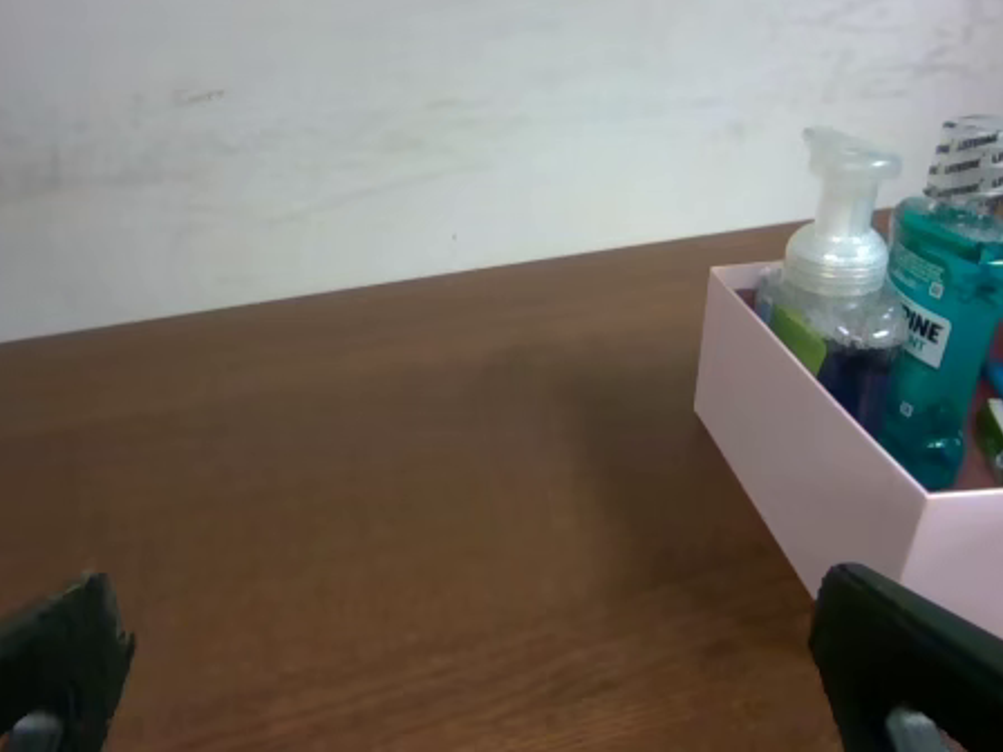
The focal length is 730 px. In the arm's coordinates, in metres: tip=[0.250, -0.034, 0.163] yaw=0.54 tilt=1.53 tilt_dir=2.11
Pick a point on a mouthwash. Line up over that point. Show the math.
Mouthwash: pixel (959, 251)
Where the gripper would land: below the picture
Offset right in the picture ≈ 0.204 m
Offset up in the picture ≈ 0.224 m
Picture right, in the arm's axes = (cos(yaw), sin(yaw)) = (cos(0.54), sin(0.54)) = (0.858, 0.514)
Picture up, in the arm's axes = (-sin(yaw), cos(yaw)) = (-0.514, 0.858)
Move = offset right · picture right + offset up · picture up = 0.204 · (0.858, 0.514) + 0.224 · (-0.514, 0.858) = (0.060, 0.297) m
Target = tip + move = (0.250, -0.034) + (0.060, 0.297) = (0.310, 0.263) m
Distance to move = √(0.060² + 0.297²) = 0.303 m
Already lined up (within 0.02 m)? 0.303 ≥ 0.02, so no
